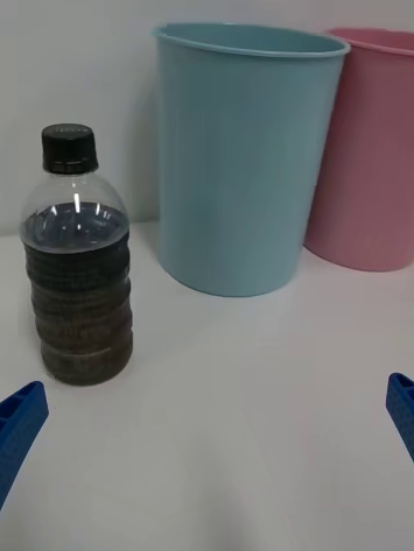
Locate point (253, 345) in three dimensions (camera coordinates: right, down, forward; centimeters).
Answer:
(4.0, 5.9, 39.0)

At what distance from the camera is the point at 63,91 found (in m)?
0.450

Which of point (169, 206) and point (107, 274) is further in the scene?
point (169, 206)

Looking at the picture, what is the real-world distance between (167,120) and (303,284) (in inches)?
8.41

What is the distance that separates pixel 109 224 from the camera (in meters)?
0.288

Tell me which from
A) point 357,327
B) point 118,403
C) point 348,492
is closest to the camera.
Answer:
point 348,492

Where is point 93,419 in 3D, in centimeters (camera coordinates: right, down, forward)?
(-7.7, 9.9, 31.8)

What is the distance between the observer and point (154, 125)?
494 millimetres

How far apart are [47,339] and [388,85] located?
34.8cm

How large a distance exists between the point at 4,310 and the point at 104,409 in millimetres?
153

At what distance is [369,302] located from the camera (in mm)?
451

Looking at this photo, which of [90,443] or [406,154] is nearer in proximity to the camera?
[90,443]

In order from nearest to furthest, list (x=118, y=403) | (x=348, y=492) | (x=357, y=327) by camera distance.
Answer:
(x=348, y=492) → (x=118, y=403) → (x=357, y=327)

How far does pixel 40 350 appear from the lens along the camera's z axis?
374mm

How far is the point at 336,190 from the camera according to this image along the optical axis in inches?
18.29

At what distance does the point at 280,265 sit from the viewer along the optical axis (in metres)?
0.443

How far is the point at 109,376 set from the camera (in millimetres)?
350

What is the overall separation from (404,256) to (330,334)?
15.8 cm

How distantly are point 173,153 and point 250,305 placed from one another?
0.519 ft

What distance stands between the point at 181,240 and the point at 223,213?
0.189 ft

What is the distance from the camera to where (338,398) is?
0.340m

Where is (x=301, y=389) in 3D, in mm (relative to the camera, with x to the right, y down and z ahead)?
(72, 86, 347)

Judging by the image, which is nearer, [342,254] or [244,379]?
[244,379]
